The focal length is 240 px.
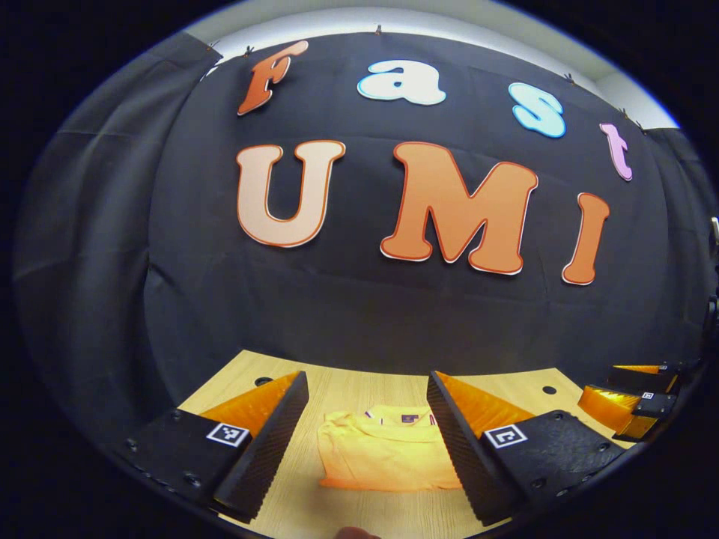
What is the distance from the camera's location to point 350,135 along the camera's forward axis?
51.9cm

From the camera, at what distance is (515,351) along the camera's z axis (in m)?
0.587

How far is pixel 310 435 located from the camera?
37.6 centimetres

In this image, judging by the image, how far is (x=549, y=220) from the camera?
0.482 metres

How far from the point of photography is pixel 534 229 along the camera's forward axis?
49.8 cm

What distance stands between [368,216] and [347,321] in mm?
314

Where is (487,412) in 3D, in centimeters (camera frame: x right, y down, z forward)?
(6.1, 7.8, 8.4)

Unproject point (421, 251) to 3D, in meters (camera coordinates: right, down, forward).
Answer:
(0.147, -0.048, 0.557)

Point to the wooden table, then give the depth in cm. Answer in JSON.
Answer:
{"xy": [353, 382], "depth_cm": 61.4}

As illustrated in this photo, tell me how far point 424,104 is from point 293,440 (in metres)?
0.940

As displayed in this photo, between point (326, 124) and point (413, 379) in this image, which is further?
point (413, 379)

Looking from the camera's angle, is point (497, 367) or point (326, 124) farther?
point (497, 367)

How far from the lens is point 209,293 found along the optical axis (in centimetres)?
62.9

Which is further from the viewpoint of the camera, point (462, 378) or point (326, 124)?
point (462, 378)

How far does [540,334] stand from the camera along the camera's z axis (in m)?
0.563

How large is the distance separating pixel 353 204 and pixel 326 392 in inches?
21.58

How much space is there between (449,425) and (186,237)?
0.758 m

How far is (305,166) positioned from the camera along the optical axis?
0.545 metres
